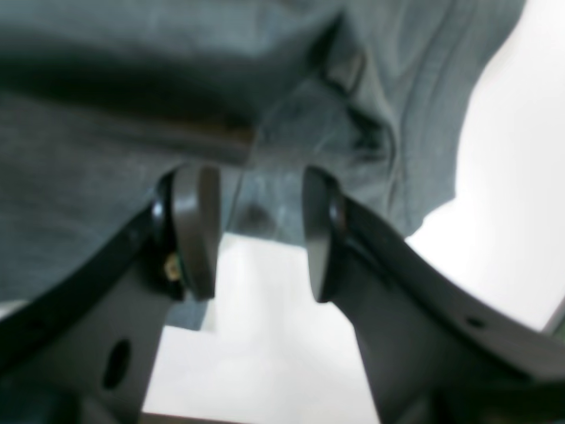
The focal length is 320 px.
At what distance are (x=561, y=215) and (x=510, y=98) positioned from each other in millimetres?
79

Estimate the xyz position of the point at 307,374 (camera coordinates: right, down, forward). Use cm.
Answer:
(1.4, 9.6, 19.3)

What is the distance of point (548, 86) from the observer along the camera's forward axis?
0.516ft

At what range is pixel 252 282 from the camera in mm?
163

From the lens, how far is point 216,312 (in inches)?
6.55

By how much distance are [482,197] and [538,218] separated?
4.0 centimetres

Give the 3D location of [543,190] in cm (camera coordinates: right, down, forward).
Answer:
(13.7, -1.1, 17.9)

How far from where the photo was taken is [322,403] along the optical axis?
0.667 feet

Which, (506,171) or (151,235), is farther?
(506,171)

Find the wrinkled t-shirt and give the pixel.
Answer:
(29, 176)

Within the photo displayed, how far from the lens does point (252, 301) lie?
0.549 feet

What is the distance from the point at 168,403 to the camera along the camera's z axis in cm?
18.1

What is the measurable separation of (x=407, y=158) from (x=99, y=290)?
132 mm

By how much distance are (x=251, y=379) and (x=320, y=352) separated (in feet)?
0.141

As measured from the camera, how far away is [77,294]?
0.198 ft

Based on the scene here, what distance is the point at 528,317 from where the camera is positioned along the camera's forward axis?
0.691ft
